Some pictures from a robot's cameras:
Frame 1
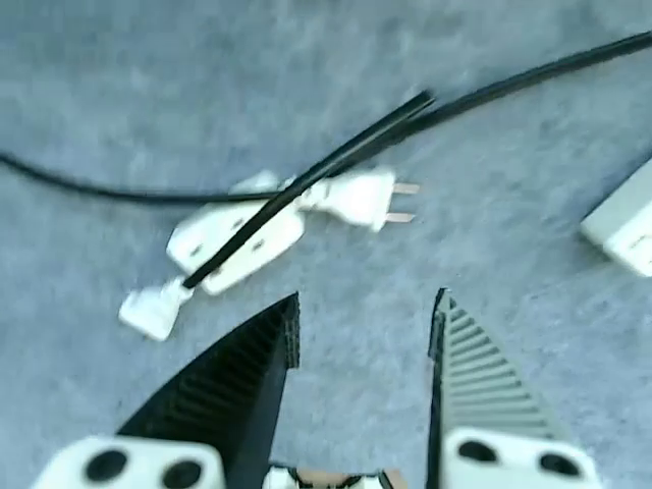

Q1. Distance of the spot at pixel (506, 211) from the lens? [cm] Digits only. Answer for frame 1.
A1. 19.2

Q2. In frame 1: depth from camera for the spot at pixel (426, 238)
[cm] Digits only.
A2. 19.8

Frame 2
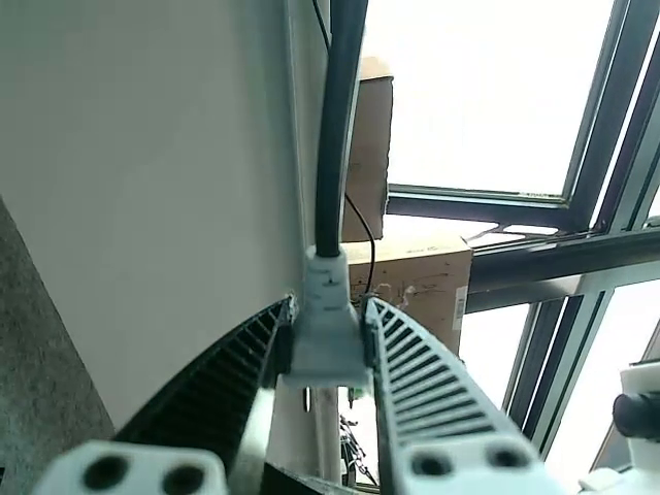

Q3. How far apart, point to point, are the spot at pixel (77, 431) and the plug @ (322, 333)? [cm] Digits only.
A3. 41.3

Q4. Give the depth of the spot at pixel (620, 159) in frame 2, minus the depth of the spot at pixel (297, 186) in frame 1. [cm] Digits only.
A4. 83.0

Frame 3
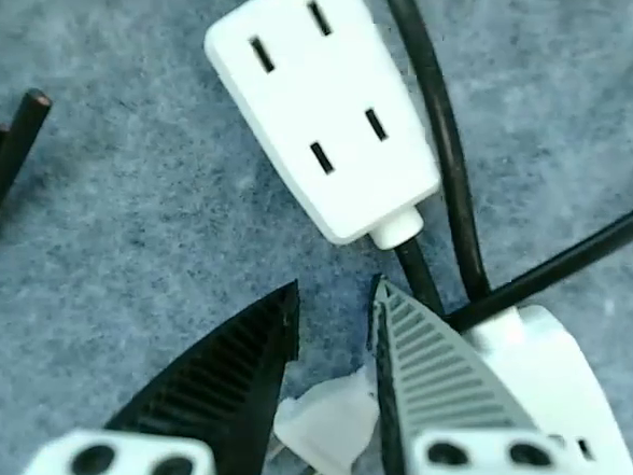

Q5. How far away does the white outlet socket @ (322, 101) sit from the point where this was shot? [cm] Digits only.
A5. 10.6

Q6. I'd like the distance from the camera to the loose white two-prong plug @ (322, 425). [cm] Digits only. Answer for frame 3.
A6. 13.4

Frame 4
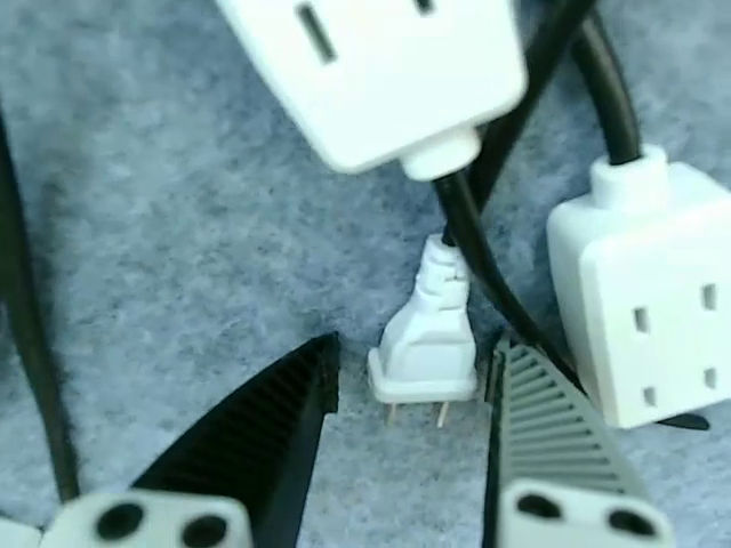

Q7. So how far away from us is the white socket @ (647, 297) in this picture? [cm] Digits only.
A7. 9.1

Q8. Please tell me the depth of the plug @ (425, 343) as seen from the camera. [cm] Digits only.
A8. 10.9

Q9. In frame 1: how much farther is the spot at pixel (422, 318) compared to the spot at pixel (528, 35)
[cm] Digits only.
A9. 5.8

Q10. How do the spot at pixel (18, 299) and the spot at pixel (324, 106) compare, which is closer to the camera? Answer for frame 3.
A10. spot at pixel (324, 106)

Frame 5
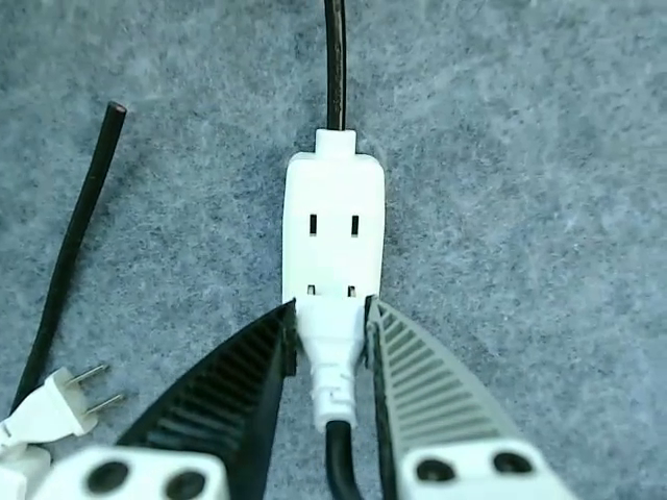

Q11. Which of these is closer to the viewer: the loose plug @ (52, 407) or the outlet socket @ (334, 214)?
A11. outlet socket

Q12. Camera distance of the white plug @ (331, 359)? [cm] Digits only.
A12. 12.3

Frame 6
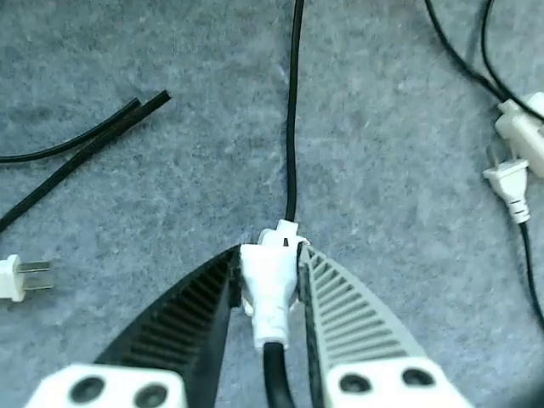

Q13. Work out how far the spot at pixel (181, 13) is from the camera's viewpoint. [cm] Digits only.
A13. 21.7

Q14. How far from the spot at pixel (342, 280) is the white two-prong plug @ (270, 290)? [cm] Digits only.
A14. 2.6

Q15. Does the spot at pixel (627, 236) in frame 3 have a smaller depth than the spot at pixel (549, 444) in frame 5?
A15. yes

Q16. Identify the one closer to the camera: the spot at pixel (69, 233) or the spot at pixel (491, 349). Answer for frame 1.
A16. spot at pixel (491, 349)

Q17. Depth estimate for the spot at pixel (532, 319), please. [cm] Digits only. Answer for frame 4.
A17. 11.8

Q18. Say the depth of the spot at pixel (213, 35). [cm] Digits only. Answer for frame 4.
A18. 7.6

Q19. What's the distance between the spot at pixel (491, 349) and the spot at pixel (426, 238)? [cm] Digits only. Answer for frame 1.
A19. 9.8

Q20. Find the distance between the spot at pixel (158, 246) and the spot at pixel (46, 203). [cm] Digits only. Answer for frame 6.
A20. 6.5

